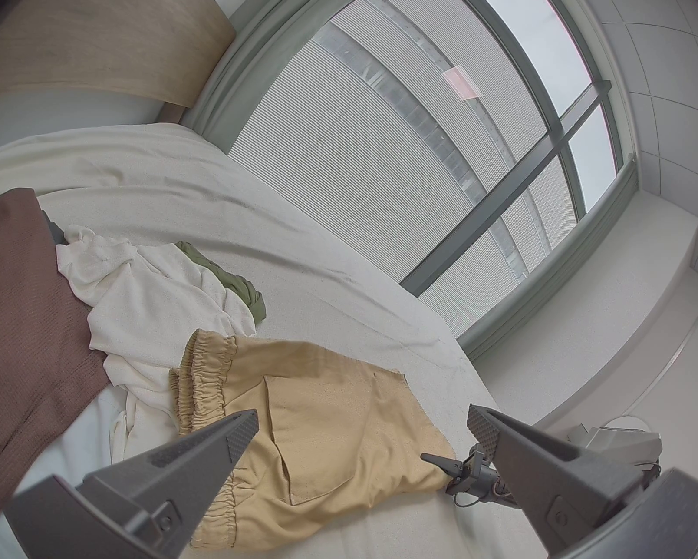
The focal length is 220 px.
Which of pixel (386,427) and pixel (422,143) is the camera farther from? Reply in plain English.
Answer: That would be pixel (422,143).
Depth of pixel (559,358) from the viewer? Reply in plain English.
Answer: Estimated at 131.5 centimeters.
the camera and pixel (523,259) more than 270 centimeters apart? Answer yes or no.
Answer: No.
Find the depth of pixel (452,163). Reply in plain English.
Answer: It's 115.9 centimeters away.
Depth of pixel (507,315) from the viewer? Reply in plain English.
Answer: I'd say 158.7 centimeters.
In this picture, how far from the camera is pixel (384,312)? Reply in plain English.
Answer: Close to 74.8 centimeters.
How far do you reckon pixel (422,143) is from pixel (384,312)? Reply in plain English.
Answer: roughly 95.1 centimeters
